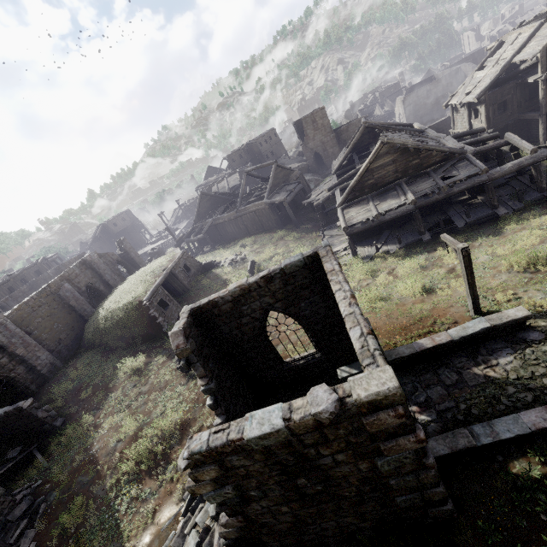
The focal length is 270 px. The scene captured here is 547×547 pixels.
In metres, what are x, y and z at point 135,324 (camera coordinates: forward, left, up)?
(18.86, 9.52, -3.51)

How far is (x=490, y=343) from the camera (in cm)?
938

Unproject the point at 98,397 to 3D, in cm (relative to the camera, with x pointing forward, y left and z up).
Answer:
(1566, 1001, -712)

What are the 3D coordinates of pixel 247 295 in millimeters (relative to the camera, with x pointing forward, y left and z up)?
(9938, 947, -792)

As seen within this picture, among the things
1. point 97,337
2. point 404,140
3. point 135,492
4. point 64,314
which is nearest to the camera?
point 135,492

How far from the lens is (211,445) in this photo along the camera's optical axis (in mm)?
4914

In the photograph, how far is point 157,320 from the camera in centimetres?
1855

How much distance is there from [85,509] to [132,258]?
2493 centimetres

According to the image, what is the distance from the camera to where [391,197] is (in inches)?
736

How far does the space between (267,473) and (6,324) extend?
21.0m

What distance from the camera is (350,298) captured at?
20.8 ft

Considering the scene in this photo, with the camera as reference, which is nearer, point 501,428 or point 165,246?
point 501,428

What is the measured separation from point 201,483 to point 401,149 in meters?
20.2

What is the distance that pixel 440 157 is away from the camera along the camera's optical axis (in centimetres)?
1802

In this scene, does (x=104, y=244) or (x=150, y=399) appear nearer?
(x=150, y=399)

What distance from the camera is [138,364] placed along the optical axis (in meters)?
16.9

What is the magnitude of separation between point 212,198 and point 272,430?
41.1 metres

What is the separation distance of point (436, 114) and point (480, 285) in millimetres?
50444

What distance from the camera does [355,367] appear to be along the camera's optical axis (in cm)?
1022

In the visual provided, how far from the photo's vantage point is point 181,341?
898cm

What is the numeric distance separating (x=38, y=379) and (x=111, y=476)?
11340 millimetres

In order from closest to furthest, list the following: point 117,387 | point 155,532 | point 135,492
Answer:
point 155,532 → point 135,492 → point 117,387
